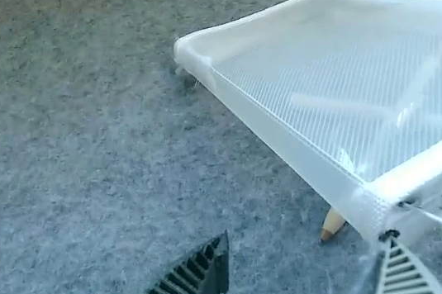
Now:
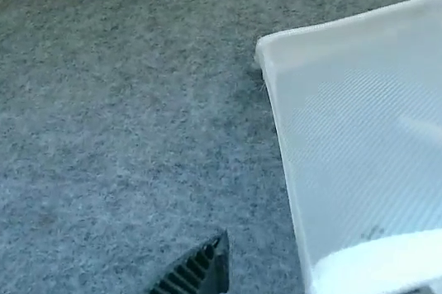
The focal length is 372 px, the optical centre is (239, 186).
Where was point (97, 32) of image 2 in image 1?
[7, 73]
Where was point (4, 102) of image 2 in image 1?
out of view
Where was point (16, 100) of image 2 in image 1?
out of view
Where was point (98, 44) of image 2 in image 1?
[10, 84]
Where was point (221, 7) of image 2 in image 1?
[120, 25]
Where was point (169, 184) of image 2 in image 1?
[101, 199]
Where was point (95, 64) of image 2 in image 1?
[11, 103]
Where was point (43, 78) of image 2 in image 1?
out of view
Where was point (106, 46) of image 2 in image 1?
[19, 84]
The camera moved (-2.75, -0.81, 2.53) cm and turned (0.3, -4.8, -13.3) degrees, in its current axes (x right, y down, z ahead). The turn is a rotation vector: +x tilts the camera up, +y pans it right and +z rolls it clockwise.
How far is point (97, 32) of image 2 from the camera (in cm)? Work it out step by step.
Match in image 1: (7, 73)
Lens distortion: small
With the camera's turn undone = (7, 73) rotated by (-0.3, 4.8, 13.3) degrees = (78, 35)
Parallax in x = 78 − 97 = -19 px
Pixels from centre = 78 − 239 = -161 px
Depth = (focal length × move right − pixels from centre × move ahead) / parallax = (372 × (-2.75) − (-161) × 2.53) / (-19) = (-1023 − (-407.33)) / (-19) = -615.67 / (-19) = 32.4 cm
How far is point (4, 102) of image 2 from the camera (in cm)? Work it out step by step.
Match in image 1: out of view, so can't triangulate
Depth by eye ≈ 27.9 cm
